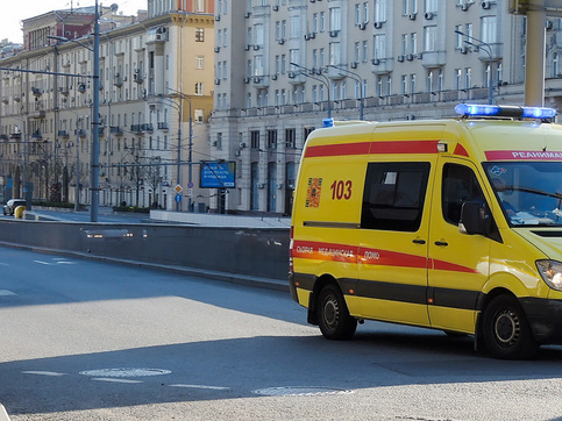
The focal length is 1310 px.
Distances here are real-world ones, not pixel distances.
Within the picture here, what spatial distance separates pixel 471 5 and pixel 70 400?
68.9 m

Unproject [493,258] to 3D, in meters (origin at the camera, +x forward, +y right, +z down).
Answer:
(12.88, 2.11, 0.48)

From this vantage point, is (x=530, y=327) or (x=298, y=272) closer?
(x=530, y=327)

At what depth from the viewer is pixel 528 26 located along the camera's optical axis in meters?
18.9

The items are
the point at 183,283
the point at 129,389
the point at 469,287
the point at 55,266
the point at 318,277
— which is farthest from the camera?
the point at 55,266

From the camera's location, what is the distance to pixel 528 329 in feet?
41.0

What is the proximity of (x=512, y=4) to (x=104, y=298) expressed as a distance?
883cm

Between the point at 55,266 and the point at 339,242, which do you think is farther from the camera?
the point at 55,266

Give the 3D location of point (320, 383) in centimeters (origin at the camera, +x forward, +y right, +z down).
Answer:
(1127, 34, 149)

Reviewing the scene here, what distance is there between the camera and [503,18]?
242ft

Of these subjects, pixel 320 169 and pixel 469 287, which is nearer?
pixel 469 287

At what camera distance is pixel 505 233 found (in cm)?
1284

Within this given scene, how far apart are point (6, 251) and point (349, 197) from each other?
32014 millimetres

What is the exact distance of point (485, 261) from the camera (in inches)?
511

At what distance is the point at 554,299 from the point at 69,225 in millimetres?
32036

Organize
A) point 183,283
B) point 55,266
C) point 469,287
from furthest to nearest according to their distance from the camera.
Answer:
point 55,266 > point 183,283 > point 469,287

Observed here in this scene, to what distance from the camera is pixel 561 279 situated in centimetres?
1229

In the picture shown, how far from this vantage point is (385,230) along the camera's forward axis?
14.5m

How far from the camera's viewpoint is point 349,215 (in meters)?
15.3

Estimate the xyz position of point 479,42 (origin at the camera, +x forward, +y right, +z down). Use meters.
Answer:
(71.49, 10.93, -9.24)

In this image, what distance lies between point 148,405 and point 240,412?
2.90ft

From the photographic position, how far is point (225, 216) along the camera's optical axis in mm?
70299

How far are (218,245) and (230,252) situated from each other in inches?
35.3
